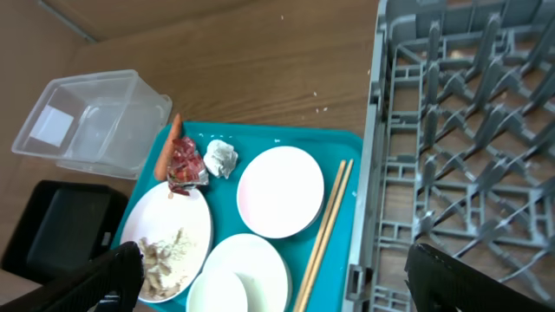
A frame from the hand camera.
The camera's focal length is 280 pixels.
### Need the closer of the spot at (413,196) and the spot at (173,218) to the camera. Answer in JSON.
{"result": "spot at (413,196)"}

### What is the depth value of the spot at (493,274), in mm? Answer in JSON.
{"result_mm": 275}

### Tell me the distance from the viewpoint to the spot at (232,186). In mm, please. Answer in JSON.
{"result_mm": 450}

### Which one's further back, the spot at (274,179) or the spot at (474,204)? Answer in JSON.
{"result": "spot at (274,179)"}

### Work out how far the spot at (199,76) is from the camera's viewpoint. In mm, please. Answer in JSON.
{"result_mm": 598}

